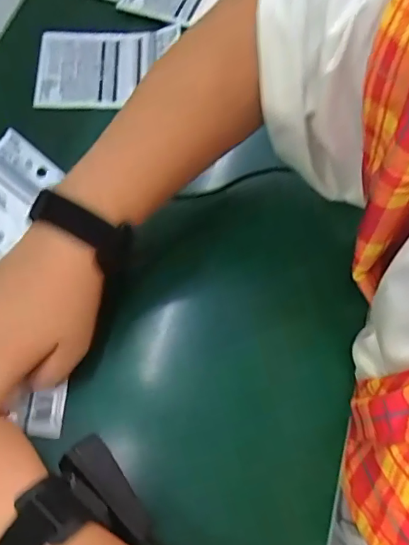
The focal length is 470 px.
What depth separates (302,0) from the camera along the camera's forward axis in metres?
0.321

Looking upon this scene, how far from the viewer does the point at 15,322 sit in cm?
26.9

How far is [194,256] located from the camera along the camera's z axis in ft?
1.333

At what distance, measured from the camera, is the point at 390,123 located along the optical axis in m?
0.314

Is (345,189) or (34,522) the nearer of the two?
(34,522)

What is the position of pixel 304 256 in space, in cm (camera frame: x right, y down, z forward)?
(7.7, -0.5, 42.0)

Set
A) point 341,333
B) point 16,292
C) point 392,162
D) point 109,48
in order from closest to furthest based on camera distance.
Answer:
1. point 16,292
2. point 392,162
3. point 341,333
4. point 109,48

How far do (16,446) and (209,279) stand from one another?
220mm

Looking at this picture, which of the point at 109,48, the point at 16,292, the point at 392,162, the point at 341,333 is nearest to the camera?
the point at 16,292

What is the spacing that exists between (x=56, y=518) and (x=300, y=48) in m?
0.296

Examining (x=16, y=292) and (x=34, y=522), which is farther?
(x=16, y=292)

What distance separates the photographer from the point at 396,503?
0.755 feet

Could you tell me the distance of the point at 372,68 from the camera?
30.6 cm

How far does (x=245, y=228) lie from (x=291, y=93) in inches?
4.16

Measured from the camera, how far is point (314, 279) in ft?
1.395

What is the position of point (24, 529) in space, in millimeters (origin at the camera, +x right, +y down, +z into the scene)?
(-87, 125, 195)

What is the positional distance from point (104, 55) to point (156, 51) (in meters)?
0.053

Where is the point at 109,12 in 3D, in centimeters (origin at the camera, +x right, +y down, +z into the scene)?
(-10.6, -25.2, 54.3)

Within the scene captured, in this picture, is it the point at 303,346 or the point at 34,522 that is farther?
the point at 303,346

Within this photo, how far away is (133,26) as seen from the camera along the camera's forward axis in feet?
1.764

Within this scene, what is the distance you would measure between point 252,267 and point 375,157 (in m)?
0.121

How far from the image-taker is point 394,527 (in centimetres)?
22.7

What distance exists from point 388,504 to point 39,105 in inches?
17.21
